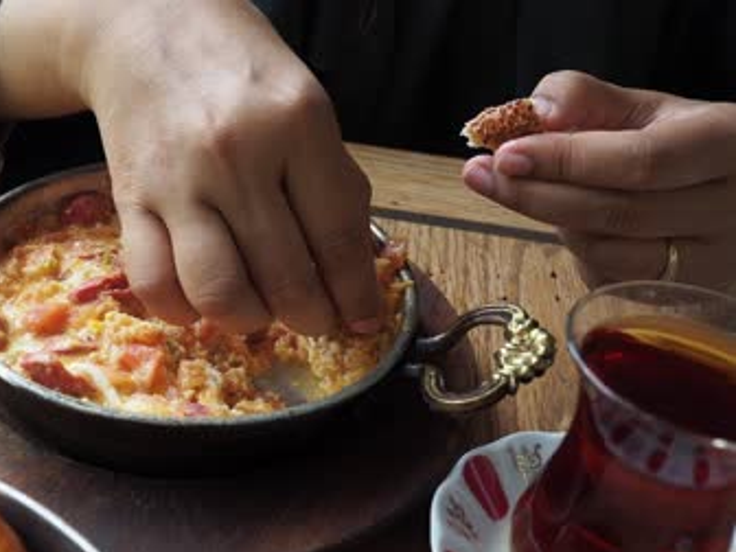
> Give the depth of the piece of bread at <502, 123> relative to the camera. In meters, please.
0.577 m
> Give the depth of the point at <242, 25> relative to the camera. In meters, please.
0.577 m
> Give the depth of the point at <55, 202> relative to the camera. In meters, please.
0.639 m
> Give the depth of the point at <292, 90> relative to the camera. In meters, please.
0.544 m
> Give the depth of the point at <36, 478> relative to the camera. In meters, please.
0.521 m
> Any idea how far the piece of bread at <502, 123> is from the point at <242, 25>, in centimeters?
11.3 cm
